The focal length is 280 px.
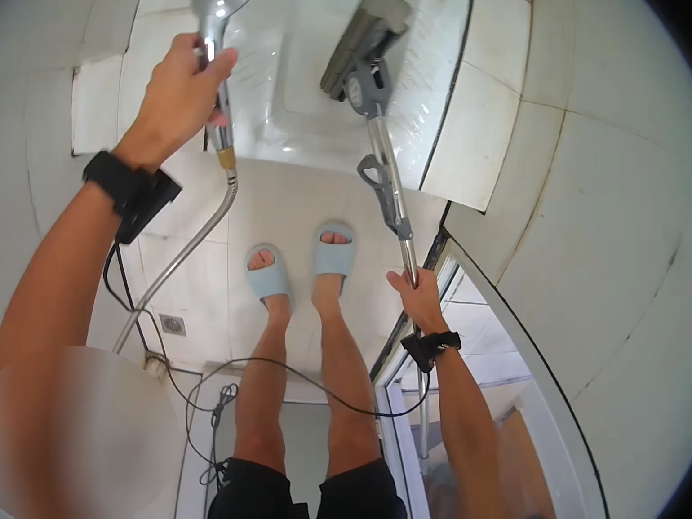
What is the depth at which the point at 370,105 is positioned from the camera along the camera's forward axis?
35.7 centimetres

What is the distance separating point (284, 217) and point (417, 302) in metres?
0.413

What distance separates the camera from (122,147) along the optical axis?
0.422 feet

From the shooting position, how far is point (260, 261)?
0.706m

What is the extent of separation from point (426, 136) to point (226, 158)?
0.382 meters

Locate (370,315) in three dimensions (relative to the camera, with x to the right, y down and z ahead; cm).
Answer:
(8.2, 18.2, 88.0)

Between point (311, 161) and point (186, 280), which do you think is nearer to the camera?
point (311, 161)

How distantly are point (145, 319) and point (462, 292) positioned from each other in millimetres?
1128

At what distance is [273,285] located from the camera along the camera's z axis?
30.64 inches

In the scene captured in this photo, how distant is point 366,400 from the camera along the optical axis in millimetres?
477

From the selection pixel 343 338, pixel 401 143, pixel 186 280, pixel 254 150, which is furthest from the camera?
pixel 186 280

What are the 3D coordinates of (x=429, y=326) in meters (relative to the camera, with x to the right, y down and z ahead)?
(0.132, 0.103, 0.413)

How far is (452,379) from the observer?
0.349 m

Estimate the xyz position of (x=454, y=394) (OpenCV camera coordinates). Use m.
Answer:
(0.158, 0.188, 0.338)

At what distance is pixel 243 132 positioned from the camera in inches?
17.18

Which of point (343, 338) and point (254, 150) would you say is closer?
point (254, 150)

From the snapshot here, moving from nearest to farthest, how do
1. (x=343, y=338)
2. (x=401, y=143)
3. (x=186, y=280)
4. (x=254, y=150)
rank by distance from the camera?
(x=254, y=150)
(x=401, y=143)
(x=343, y=338)
(x=186, y=280)

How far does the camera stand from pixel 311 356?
94.5 cm

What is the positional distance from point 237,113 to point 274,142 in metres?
0.091

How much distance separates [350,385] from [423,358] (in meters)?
0.166

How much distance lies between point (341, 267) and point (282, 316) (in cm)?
20.5

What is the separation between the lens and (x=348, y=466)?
1.240 ft
